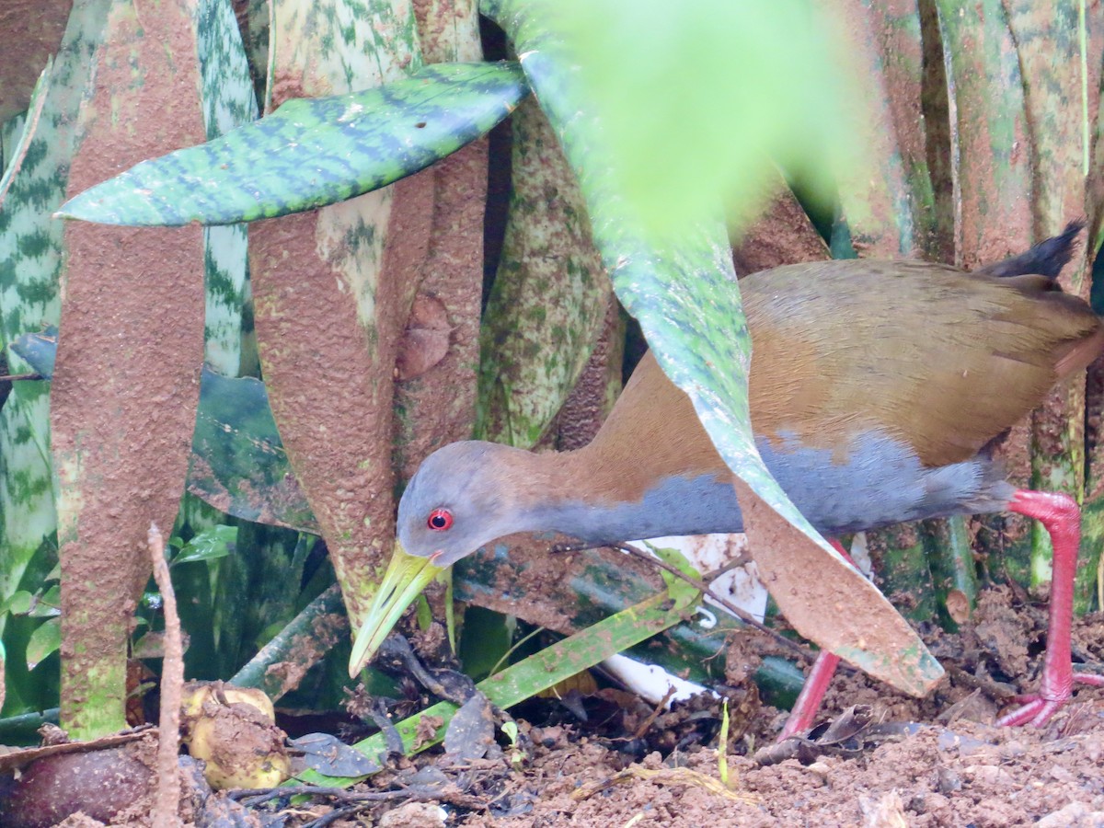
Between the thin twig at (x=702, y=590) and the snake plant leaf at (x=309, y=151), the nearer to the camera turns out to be the snake plant leaf.
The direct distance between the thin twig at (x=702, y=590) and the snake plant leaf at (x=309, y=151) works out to 275 mm.
